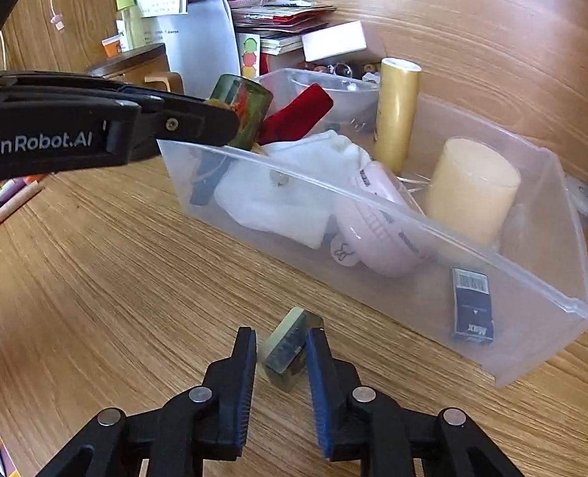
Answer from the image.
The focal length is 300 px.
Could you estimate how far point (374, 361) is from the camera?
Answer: 14.2 cm
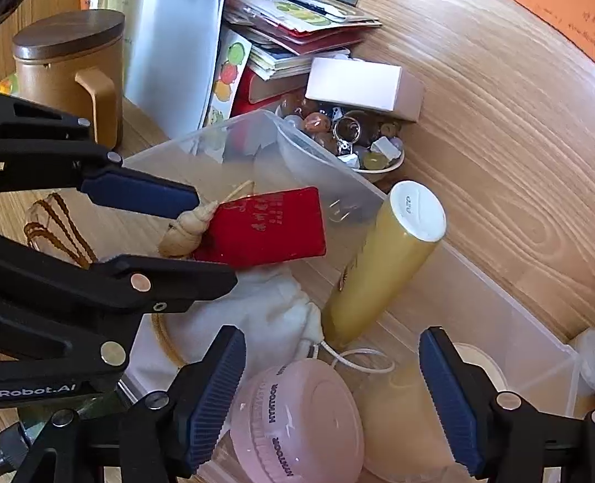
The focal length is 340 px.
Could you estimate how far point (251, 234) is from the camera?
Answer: 16.1 cm
